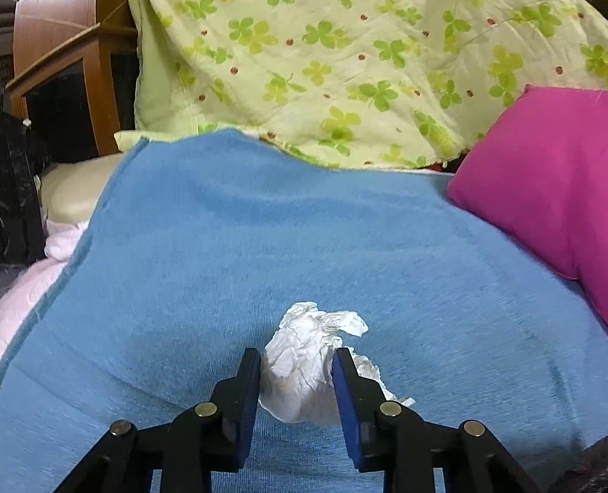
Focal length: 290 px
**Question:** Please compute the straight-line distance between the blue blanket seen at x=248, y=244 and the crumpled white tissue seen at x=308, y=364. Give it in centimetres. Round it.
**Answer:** 21cm.

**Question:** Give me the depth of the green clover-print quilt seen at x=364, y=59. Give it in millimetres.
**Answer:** 645mm.

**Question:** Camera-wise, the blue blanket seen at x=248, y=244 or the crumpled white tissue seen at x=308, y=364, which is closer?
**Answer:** The crumpled white tissue.

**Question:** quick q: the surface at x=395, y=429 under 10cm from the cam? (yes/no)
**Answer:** Yes.

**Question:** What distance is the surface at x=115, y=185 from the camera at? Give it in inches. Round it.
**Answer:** 15in.

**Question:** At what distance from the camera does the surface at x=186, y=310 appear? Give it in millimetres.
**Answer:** 221mm.

